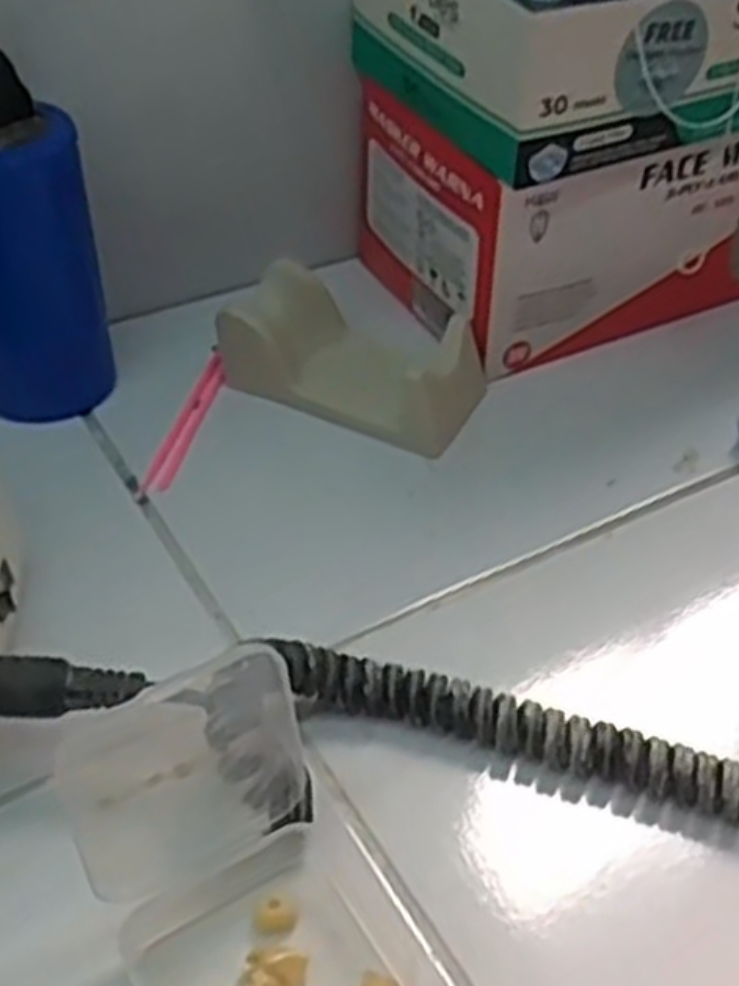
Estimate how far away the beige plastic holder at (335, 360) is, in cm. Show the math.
Edge pixels: (223, 307), (481, 398)
True size: about 10.4 cm
Size in the image = sqrt((481 - 223)^2 + (398 - 307)^2) = 274 px
Focal length: about 1180 px
Distance from the camera = focal length * true size / size in the image = 1180 * 10.4 / 274 = 44.8 cm
